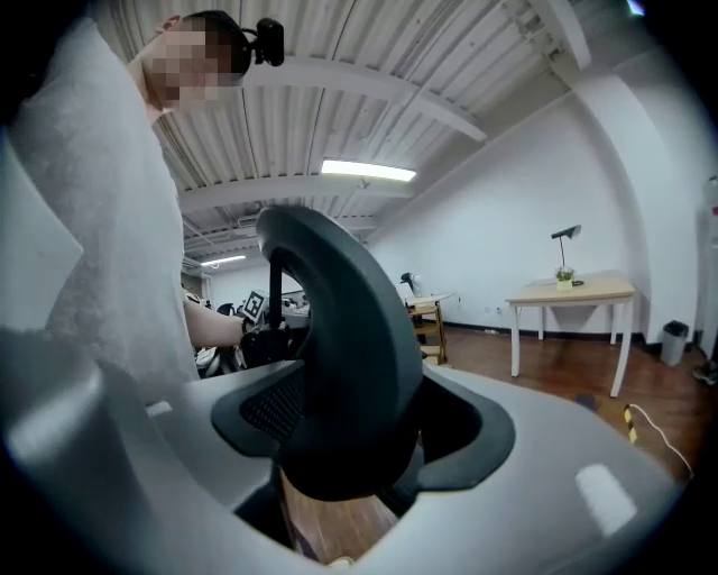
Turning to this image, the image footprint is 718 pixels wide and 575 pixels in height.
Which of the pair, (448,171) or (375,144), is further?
(448,171)

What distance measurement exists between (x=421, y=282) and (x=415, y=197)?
1758mm

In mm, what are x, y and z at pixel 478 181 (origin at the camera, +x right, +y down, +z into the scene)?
(1687, -1443, 1918)

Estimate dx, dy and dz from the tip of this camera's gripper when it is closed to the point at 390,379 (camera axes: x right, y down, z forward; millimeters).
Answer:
(22, -5, -30)

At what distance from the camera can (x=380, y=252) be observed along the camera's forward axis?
16.017ft

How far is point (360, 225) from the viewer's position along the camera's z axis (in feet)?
14.495

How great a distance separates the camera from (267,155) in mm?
1719

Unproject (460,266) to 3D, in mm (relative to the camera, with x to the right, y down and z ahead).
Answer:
(1646, -256, 2543)

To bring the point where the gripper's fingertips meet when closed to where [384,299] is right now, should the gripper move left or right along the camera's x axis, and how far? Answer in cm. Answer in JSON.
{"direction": "right", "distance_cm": 1.9}

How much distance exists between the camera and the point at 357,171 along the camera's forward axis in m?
1.702

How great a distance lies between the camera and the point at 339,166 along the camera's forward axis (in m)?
1.575

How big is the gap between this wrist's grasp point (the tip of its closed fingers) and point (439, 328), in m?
1.965

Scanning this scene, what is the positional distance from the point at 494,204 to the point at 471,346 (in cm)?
193.5

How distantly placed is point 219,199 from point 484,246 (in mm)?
3884

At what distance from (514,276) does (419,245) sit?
1.938 metres

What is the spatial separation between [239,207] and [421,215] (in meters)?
3.496

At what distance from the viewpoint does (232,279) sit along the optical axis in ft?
13.911

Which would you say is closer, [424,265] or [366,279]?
[366,279]

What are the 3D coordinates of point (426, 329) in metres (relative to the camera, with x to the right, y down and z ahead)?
(0.792, 0.564, 1.902)

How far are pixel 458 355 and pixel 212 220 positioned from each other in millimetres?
4789

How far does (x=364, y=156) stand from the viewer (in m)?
2.178

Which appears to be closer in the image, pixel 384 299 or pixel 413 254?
pixel 384 299

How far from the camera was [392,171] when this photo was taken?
1.802m

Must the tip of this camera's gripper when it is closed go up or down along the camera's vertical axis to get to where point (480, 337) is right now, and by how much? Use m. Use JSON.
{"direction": "down", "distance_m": 0.763}

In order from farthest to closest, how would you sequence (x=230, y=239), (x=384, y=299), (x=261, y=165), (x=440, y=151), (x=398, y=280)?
(x=398, y=280) → (x=230, y=239) → (x=440, y=151) → (x=261, y=165) → (x=384, y=299)

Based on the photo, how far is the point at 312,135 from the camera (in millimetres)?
1612

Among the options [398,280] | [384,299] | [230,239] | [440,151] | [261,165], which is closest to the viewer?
[384,299]
